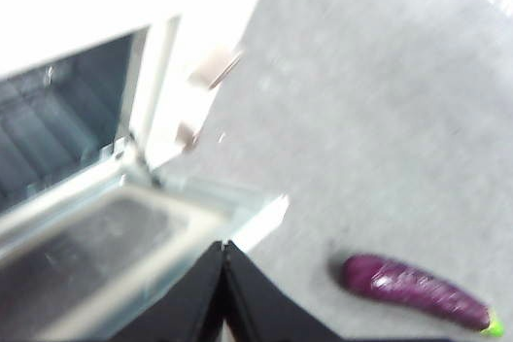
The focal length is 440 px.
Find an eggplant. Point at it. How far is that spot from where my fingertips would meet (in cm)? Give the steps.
Where the fingertips would meet: at (226, 272), depth ≈ 12.3 cm
Eggplant: at (376, 277), depth ≈ 38.7 cm
Ahead = object depth − fingertip depth = 38.7 − 12.3 = 26.4 cm
Right of the fingertips ≈ 13.3 cm
Down from the fingertips ≈ 6.7 cm
Total distance = √(ahead² + right² + down²) = √(26.4² + 13.3² + 6.7²) = 30.3 cm
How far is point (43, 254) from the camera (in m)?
0.343
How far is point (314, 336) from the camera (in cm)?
7.8
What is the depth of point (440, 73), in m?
0.626
